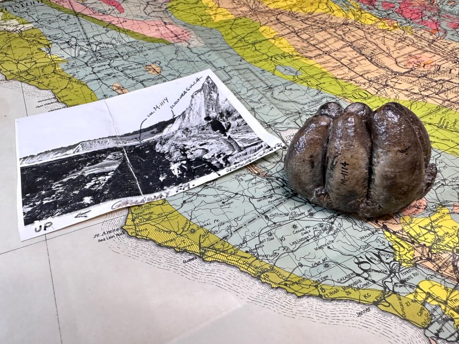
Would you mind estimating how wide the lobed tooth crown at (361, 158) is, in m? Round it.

0.06 m

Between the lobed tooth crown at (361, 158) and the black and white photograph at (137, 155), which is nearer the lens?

the lobed tooth crown

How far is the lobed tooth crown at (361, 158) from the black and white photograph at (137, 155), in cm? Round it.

10 cm

